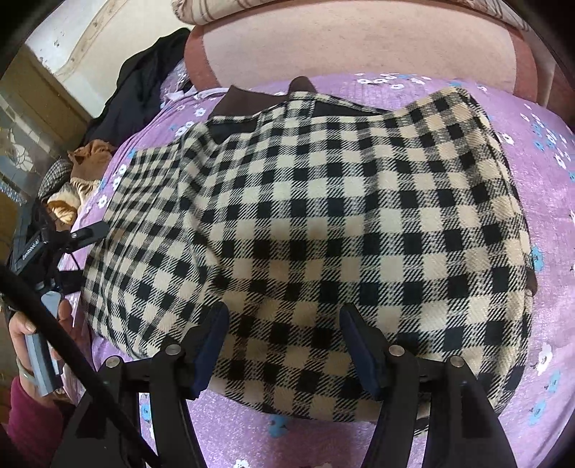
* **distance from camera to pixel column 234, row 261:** 15.5 cm.
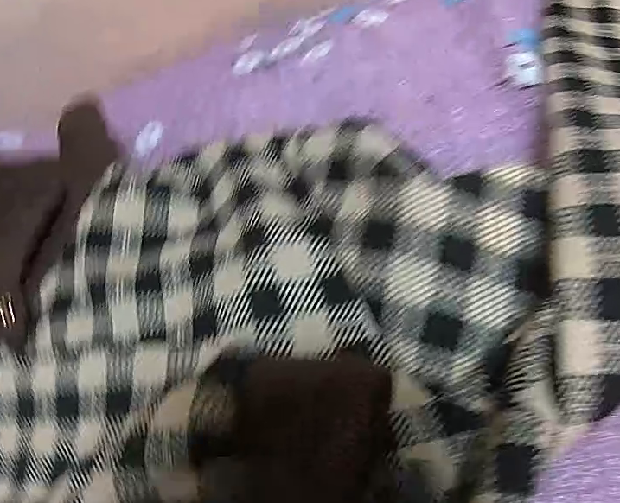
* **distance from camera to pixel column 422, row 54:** 29.5 cm.
